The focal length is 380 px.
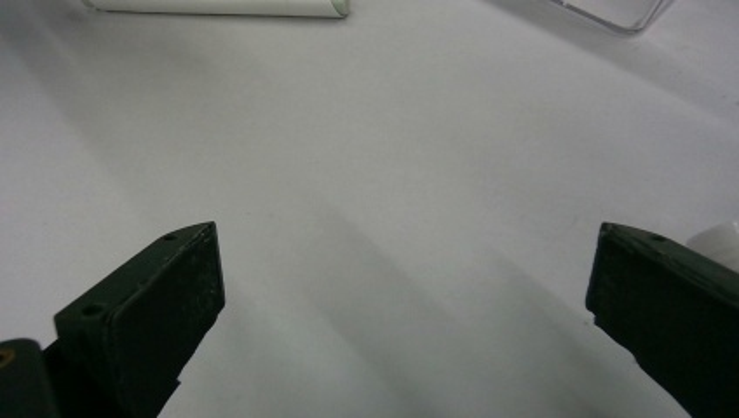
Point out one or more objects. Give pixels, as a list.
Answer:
- white pen [218, 6]

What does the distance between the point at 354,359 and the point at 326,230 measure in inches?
1.75

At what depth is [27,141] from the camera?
17.0 centimetres

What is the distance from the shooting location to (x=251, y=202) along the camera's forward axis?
14.4 centimetres

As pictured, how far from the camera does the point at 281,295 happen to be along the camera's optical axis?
5.01 inches

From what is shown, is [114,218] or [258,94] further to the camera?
[258,94]

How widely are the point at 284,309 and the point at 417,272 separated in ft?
0.149

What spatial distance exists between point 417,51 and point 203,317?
0.460 ft

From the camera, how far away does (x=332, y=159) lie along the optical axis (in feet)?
0.488

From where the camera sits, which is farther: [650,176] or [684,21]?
[684,21]

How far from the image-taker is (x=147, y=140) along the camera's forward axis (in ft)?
0.536

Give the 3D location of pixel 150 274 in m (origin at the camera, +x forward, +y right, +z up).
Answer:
(0.067, -0.039, -0.012)

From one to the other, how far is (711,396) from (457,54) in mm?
144

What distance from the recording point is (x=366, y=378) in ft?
0.372

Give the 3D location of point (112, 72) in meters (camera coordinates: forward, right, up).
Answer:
(0.184, -0.126, 0.067)

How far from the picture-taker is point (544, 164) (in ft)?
0.453

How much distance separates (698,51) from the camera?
0.153 m

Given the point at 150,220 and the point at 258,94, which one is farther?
the point at 258,94
